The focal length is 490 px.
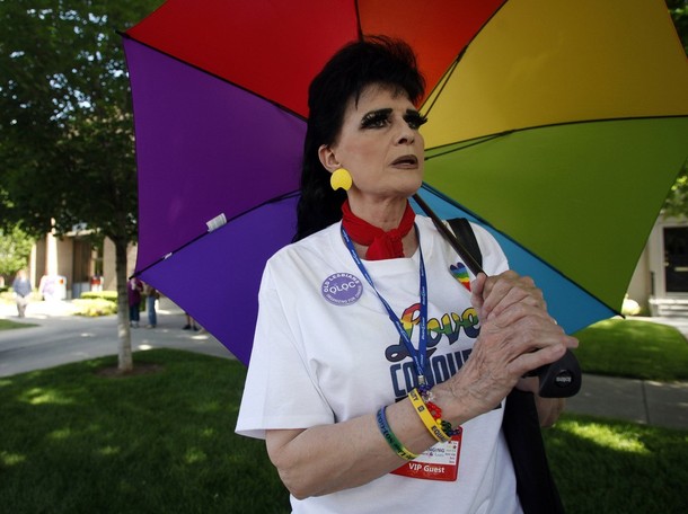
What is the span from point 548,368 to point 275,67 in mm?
1421

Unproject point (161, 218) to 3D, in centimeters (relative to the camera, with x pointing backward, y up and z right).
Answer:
(-198, 16, -73)

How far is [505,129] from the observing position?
1.91 metres

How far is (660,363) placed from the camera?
319 inches

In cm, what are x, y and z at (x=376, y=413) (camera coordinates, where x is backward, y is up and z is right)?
(-116, -37, 8)

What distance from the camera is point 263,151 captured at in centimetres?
195

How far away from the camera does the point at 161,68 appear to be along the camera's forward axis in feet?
6.15

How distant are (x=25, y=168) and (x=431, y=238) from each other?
256 inches

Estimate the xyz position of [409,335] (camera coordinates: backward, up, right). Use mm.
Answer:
(-1336, -213, 179)

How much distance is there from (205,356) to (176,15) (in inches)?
318

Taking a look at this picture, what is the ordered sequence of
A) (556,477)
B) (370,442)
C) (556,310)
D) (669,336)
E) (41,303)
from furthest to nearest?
(41,303), (669,336), (556,477), (556,310), (370,442)

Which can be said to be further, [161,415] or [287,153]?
[161,415]

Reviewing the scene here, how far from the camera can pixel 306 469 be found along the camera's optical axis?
119 centimetres

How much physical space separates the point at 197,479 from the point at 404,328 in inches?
131

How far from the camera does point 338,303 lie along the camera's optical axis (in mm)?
1353

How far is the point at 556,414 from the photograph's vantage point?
5.20ft

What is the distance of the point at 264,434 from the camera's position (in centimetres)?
129

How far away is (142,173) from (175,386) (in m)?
5.52

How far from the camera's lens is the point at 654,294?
55.0ft

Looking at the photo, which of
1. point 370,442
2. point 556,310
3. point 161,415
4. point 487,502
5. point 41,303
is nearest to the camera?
point 370,442

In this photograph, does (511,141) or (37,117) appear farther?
(37,117)

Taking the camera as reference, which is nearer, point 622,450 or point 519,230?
point 519,230

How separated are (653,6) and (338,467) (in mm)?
1735
